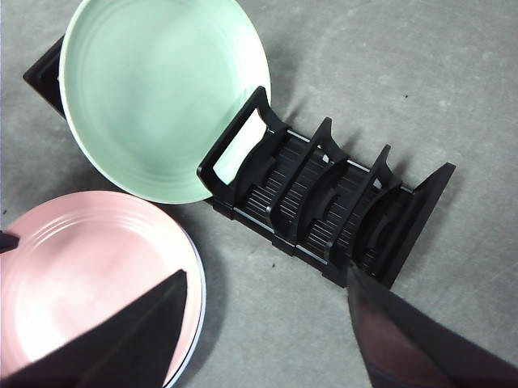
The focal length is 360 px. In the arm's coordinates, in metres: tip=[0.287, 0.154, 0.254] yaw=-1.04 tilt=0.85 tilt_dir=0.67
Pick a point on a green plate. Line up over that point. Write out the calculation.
Green plate: at (158, 92)
Where the gripper would land: (301, 341)
Error right in the image ≈ -0.119 m
Error up in the image ≈ 0.201 m
Image right, in the arm's axes = (cos(yaw), sin(yaw)) = (cos(-1.04), sin(-1.04)) = (0.506, -0.862)
Image up, in the arm's axes = (-sin(yaw), cos(yaw)) = (0.862, 0.506)
Move = error right × image right + error up × image up = -0.119 × (0.506, -0.862) + 0.201 × (0.862, 0.506) = (0.113, 0.204) m
Target = tip + move = (0.287, 0.154) + (0.113, 0.204) = (0.400, 0.358) m
Length of the move = √(0.113² + 0.204²) = 0.233 m
Lined up already (within 0.02 m)? 0.233 ≥ 0.02, so no
